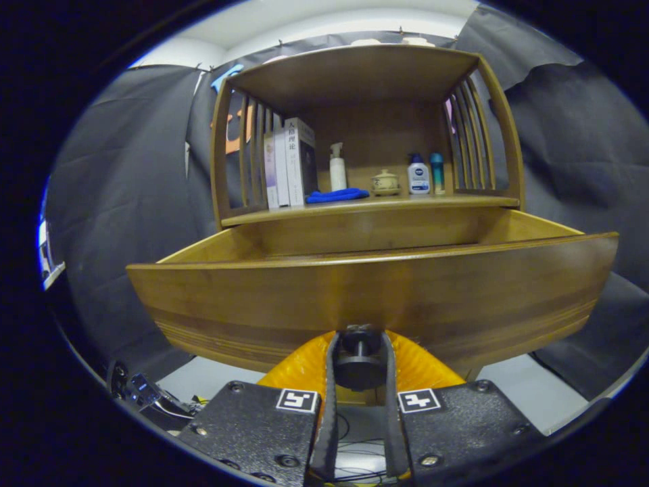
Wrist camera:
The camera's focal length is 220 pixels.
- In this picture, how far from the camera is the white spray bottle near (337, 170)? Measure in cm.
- 59.5 cm
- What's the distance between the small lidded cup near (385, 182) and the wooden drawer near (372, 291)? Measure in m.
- 0.485 m
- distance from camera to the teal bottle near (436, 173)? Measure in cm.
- 54.3 cm
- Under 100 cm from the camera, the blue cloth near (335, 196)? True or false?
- true
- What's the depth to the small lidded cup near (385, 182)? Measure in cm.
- 53.8 cm
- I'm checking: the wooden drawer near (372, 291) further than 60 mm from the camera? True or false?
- true
